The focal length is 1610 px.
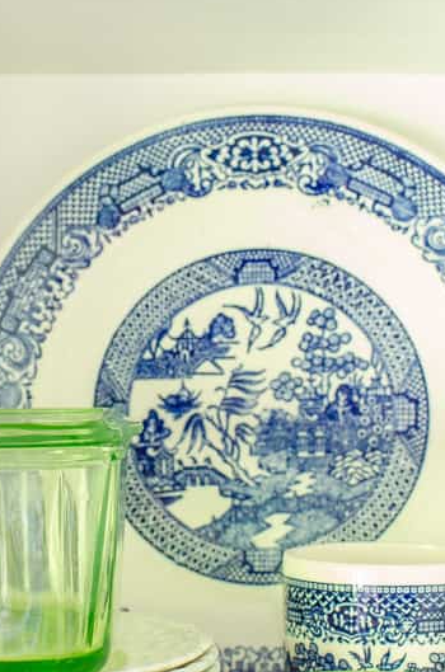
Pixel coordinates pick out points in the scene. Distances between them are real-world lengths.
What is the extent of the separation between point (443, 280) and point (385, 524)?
15 centimetres

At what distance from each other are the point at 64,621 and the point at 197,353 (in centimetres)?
25

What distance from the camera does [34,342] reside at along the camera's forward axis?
97cm

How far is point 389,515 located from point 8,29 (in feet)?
1.20

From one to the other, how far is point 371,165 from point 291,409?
0.16 m

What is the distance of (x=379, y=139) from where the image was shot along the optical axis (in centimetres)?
99

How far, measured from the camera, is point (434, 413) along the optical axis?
3.23 feet

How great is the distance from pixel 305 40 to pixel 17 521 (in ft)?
1.08

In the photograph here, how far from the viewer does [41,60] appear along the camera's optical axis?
96 centimetres

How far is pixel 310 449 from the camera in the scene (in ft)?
3.23

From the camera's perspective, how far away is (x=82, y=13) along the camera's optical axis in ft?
2.77

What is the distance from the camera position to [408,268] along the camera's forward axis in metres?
0.98

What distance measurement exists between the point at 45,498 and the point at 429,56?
373 millimetres

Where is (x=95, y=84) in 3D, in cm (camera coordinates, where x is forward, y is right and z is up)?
(101, -8, 16)

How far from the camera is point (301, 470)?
3.22 feet

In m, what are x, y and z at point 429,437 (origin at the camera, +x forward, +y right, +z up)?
(0.98, 0.12, -0.06)

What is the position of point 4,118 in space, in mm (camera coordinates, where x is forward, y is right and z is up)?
(1005, -137, 137)

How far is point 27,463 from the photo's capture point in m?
0.78
